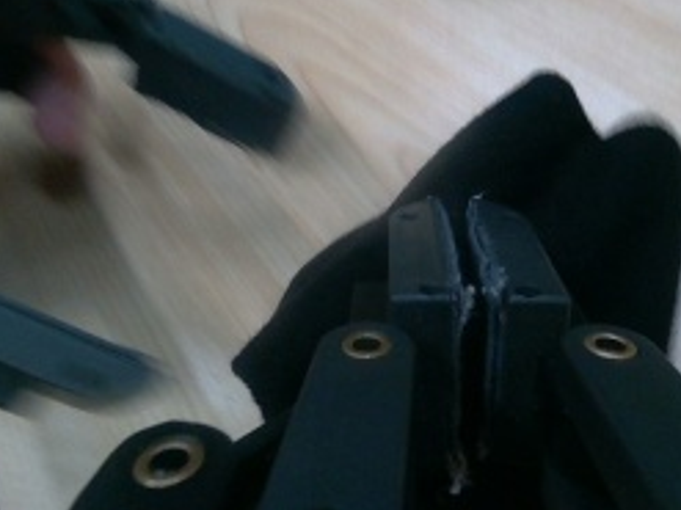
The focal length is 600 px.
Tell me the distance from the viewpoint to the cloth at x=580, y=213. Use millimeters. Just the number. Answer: 107
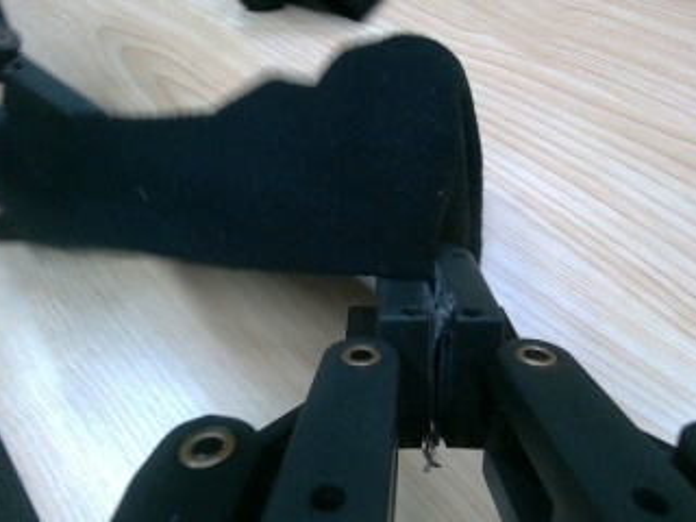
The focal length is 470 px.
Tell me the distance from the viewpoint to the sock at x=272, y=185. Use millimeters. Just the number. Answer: 129
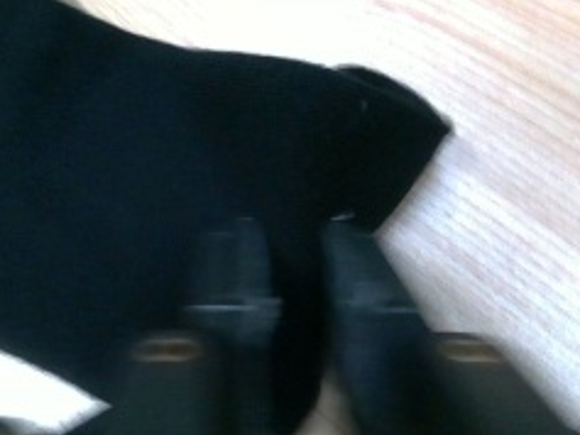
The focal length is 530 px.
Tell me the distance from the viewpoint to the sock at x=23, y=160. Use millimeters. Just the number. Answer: 119
